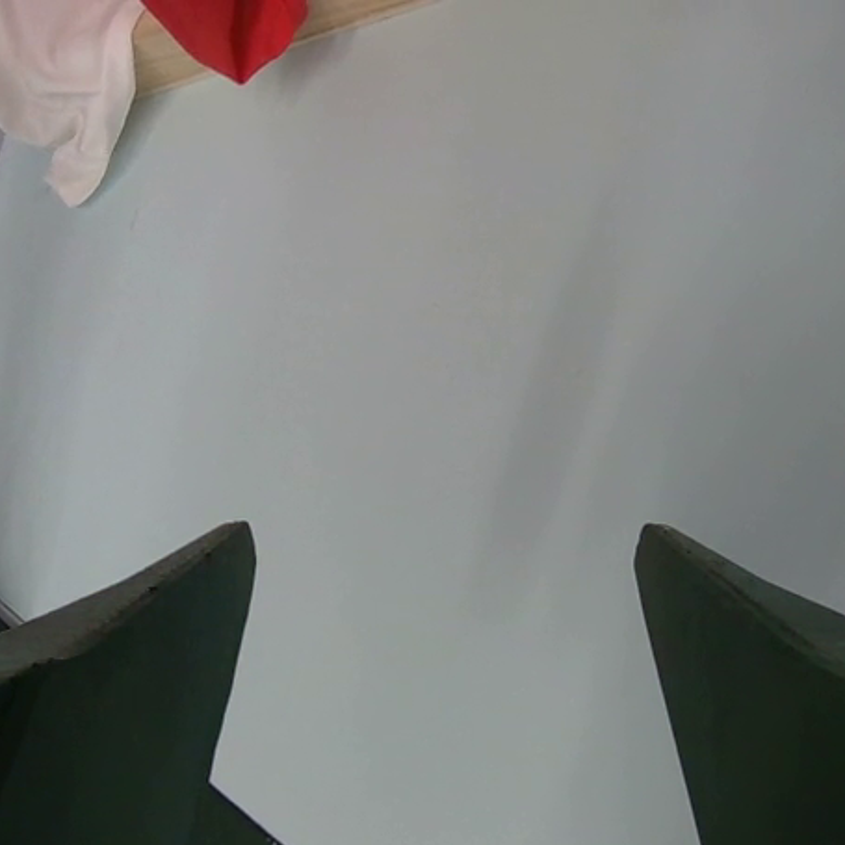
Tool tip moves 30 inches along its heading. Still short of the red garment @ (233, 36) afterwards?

No

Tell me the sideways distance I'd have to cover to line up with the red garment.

Left by 4.8 inches

